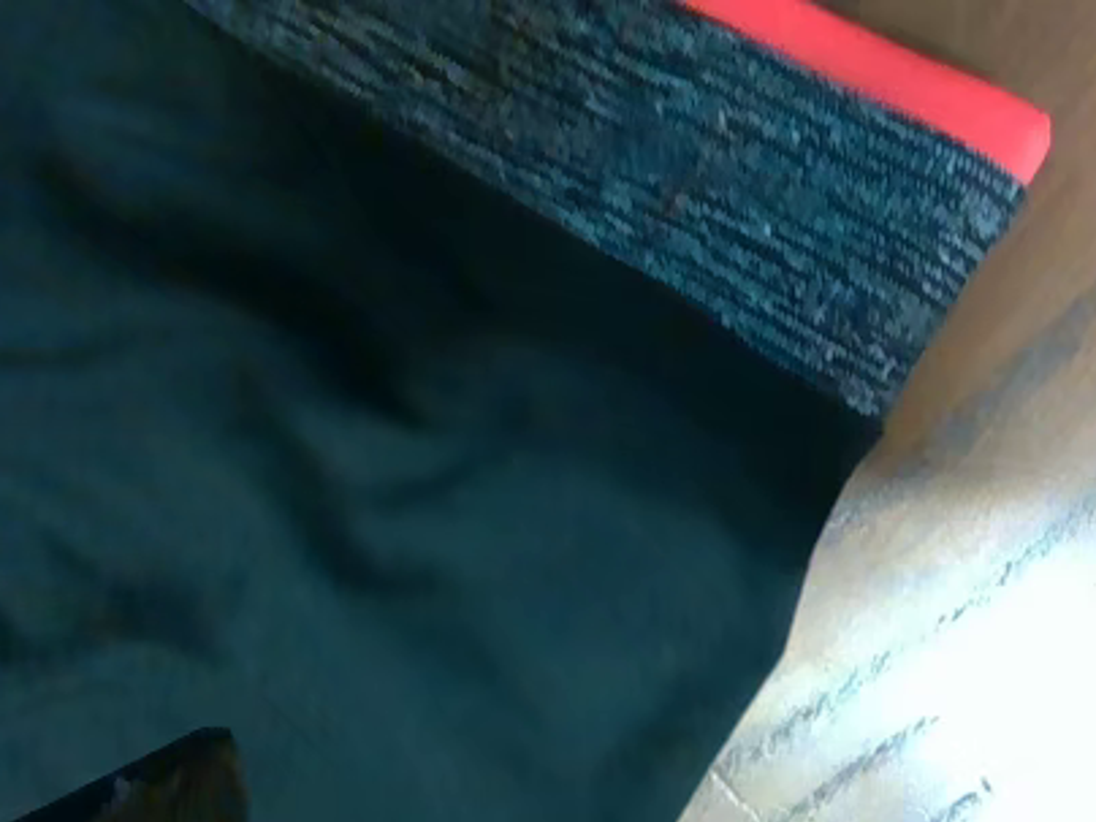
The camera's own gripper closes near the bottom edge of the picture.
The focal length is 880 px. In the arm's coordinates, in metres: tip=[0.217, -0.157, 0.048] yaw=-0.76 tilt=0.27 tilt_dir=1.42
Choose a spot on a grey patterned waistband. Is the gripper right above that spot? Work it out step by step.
Grey patterned waistband: pixel (760, 188)
Going straight down, the gripper lands at: (733, 613)
Error right in the image ≈ 0.003 m
Error up in the image ≈ 0.071 m
Image right, in the arm's axes = (cos(yaw), sin(yaw)) = (cos(-0.76), sin(-0.76)) = (0.725, -0.689)
Image up, in the arm's axes = (-sin(yaw), cos(yaw)) = (0.689, 0.725)
Move = error right × image right + error up × image up = 0.003 × (0.725, -0.689) + 0.071 × (0.689, 0.725) = (0.051, 0.049) m
Target = tip + move = (0.217, -0.157) + (0.051, 0.049) = (0.268, -0.108) m
Distance to move = √(0.051² + 0.049²) = 0.071 m
Lined up (within 0.02 m)? 0.071 ≥ 0.02, so no
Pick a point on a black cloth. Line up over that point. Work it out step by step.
Black cloth: pixel (310, 470)
Going straight down, the gripper lands at: (733, 613)
Error right in the image ≈ -0.078 m
Error up in the image ≈ 0.022 m
Image right, in the arm's axes = (cos(yaw), sin(yaw)) = (cos(-0.76), sin(-0.76)) = (0.725, -0.689)
Image up, in the arm's axes = (-sin(yaw), cos(yaw)) = (0.689, 0.725)
Move = error right × image right + error up × image up = -0.078 × (0.725, -0.689) + 0.022 × (0.689, 0.725) = (-0.041, 0.070) m
Target = tip + move = (0.217, -0.157) + (-0.041, 0.070) = (0.176, -0.087) m
Distance to move = √((-0.041)² + 0.070²) = 0.081 m
Lined up already (within 0.02 m)? 0.081 ≥ 0.02, so no
